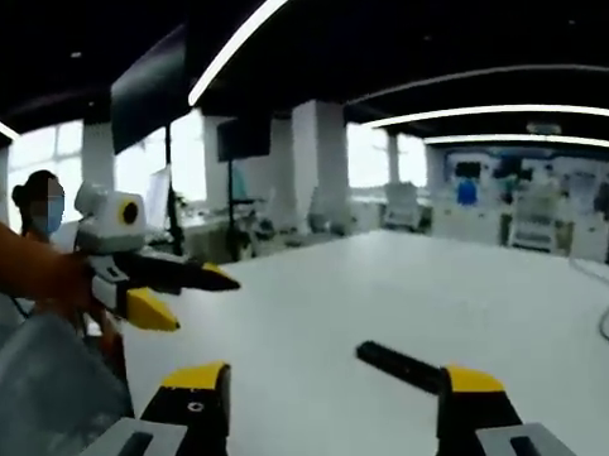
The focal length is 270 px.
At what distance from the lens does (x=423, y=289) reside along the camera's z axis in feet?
1.849

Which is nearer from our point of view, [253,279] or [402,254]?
[253,279]

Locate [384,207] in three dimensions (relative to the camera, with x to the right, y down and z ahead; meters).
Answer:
(1.032, -0.266, 3.341)

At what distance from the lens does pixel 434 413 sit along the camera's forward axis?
0.218m

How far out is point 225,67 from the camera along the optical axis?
9.199ft

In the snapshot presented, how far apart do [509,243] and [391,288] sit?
227.4 centimetres

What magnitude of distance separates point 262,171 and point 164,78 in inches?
140.14

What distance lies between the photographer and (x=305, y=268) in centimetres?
79.1

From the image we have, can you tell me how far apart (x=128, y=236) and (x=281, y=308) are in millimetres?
358

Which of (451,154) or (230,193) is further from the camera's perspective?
(451,154)

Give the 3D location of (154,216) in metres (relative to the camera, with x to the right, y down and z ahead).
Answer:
(-0.541, -0.045, 0.856)

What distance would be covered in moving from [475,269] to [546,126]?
421.2 centimetres

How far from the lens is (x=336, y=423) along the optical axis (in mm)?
230

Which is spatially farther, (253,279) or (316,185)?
(316,185)

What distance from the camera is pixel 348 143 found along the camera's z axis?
4.315 metres

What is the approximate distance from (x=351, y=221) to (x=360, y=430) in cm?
349.2

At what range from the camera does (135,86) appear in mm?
760

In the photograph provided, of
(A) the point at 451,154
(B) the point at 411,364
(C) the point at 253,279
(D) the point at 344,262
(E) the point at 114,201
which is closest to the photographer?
(E) the point at 114,201

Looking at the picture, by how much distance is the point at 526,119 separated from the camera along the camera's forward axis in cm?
296.2

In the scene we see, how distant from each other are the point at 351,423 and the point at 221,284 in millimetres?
203

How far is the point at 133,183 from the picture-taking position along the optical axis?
10.092 feet

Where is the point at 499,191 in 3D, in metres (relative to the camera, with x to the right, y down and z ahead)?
(2.753, -0.558, 3.044)

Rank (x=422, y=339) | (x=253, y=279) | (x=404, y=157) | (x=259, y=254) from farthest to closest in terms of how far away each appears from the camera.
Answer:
(x=404, y=157) > (x=259, y=254) > (x=253, y=279) > (x=422, y=339)
